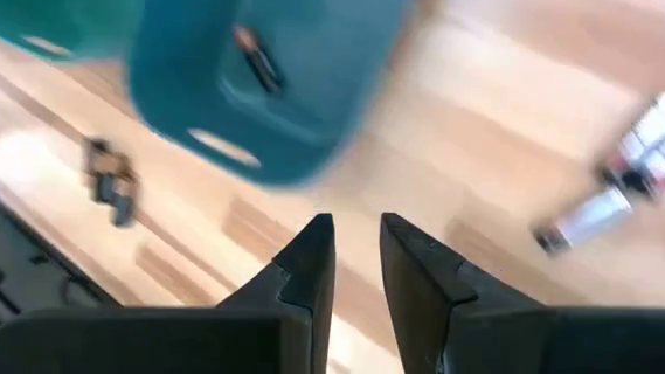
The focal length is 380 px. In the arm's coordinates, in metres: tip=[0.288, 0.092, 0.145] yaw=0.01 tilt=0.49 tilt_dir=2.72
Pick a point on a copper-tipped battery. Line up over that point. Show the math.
Copper-tipped battery: at (257, 57)
Going straight down, the gripper lands at: (438, 163)
Error right in the picture ≈ -0.124 m
Error up in the picture ≈ 0.070 m
Picture right, in the arm's axes = (cos(yaw), sin(yaw)) = (cos(0.01), sin(0.01)) = (1.000, 0.010)
Picture up, in the arm's axes = (-sin(yaw), cos(yaw)) = (-0.010, 1.000)
Move = error right × picture right + error up × picture up = -0.124 × (1.000, 0.010) + 0.070 × (-0.010, 1.000) = (-0.125, 0.069) m
New position = tip + move = (0.288, 0.092) + (-0.125, 0.069) = (0.163, 0.161) m
Length of the move = √((-0.125)² + 0.069²) = 0.143 m
Lined up before moving (within 0.02 m)? 0.143 ≥ 0.02, so no
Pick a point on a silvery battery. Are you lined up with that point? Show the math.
Silvery battery: at (595, 215)
Going straight down, the gripper lands at: (438, 163)
Error right in the picture ≈ 0.086 m
Error up in the picture ≈ -0.024 m
Picture right, in the arm's axes = (cos(yaw), sin(yaw)) = (cos(0.01), sin(0.01)) = (1.000, 0.010)
Picture up, in the arm's axes = (-sin(yaw), cos(yaw)) = (-0.010, 1.000)
Move = error right × picture right + error up × picture up = 0.086 × (1.000, 0.010) + (-0.024) × (-0.010, 1.000) = (0.086, -0.023) m
New position = tip + move = (0.288, 0.092) + (0.086, -0.023) = (0.374, 0.069) m
Length of the move = √(0.086² + (-0.023)²) = 0.089 m
Lined up (within 0.02 m)? 0.089 ≥ 0.02, so no
